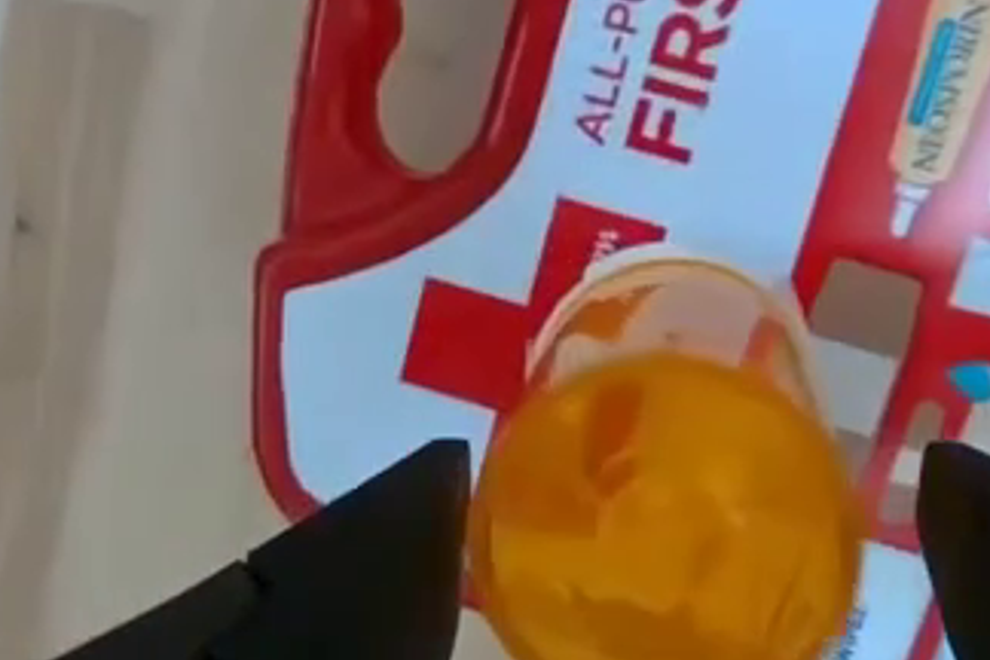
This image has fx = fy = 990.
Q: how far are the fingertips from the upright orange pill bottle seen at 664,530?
It measures 1.6 cm.
